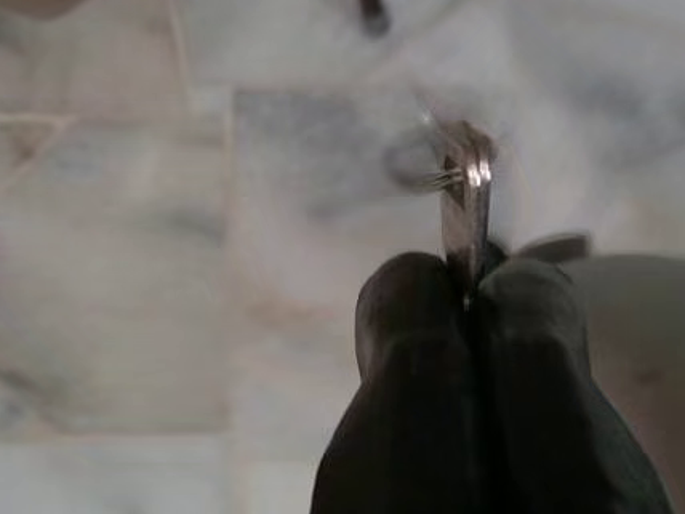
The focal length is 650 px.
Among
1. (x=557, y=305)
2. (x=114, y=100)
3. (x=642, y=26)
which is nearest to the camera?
(x=557, y=305)

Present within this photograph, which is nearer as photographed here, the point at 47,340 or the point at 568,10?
the point at 568,10

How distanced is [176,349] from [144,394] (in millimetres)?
59

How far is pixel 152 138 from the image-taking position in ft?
2.158

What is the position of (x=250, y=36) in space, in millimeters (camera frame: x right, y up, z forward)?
(-86, 209, 636)

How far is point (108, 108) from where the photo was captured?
2.168ft

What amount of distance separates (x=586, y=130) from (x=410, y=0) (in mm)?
208

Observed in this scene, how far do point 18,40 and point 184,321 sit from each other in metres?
0.313

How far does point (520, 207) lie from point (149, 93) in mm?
375

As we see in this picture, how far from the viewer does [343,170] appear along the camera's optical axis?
0.637 m

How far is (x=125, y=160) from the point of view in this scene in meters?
0.664

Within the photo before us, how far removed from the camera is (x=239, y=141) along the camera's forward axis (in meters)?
0.647

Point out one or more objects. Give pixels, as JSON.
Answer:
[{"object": "keys", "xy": [458, 178]}]

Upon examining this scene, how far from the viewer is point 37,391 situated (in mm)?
707

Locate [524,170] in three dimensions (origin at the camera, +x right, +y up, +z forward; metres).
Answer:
(0.176, 0.083, 0.617)

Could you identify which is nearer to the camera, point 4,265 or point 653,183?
point 653,183

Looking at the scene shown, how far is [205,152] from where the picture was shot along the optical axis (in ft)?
2.140

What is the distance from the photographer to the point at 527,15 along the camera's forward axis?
1.985 ft
